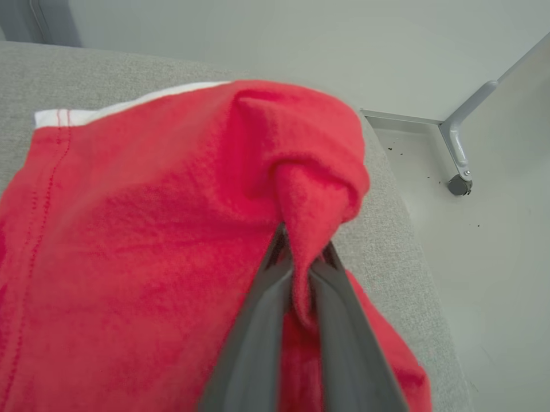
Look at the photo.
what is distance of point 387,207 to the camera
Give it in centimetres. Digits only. 27.7
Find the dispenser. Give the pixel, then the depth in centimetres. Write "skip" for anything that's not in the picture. skip
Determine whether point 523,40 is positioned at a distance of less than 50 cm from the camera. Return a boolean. false
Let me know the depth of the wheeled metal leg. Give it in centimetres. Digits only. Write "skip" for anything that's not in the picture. 74.6
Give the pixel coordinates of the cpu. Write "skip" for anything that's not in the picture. skip
